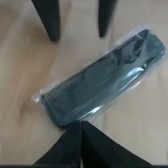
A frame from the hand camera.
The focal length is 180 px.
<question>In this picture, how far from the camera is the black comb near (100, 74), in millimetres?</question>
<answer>approx. 126 mm</answer>
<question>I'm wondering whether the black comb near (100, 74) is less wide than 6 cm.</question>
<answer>yes</answer>
